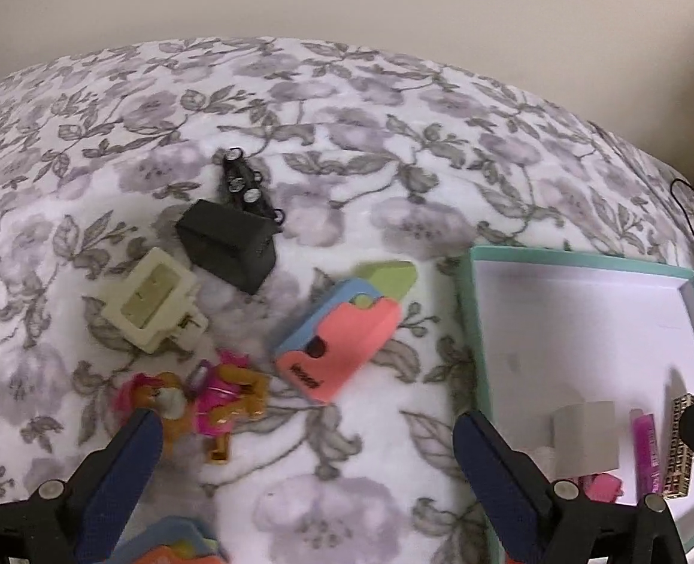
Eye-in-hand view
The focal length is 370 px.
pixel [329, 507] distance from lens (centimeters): 15.6
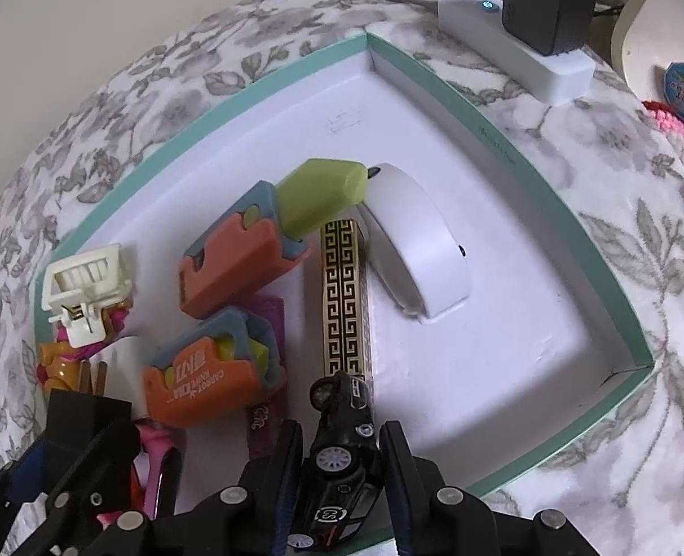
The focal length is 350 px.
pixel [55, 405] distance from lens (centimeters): 10.6
